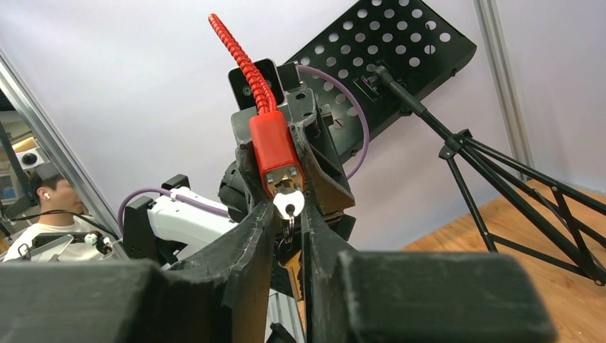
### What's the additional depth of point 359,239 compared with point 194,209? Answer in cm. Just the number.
44

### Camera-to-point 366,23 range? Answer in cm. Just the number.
70

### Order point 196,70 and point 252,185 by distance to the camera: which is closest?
point 252,185

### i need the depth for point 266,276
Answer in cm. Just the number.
11

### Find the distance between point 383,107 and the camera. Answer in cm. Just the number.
65

